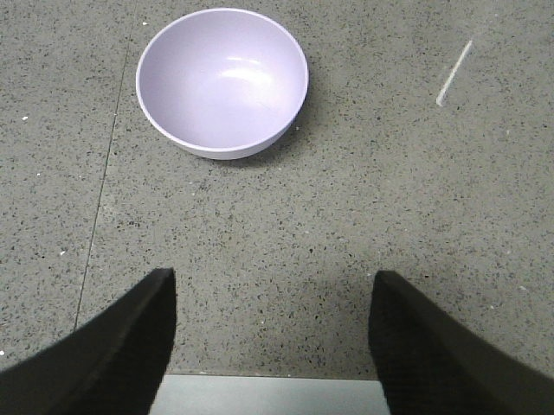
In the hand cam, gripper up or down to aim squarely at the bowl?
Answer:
For pointing at the bowl, the required shift in the wrist image is up.
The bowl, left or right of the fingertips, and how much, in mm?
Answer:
The side offset from the fingertips to the bowl works out to 45 millimeters left.
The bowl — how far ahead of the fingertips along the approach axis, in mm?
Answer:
Projected onto the approach axis, the distance from the fingertips to the bowl comes to 295 millimeters.
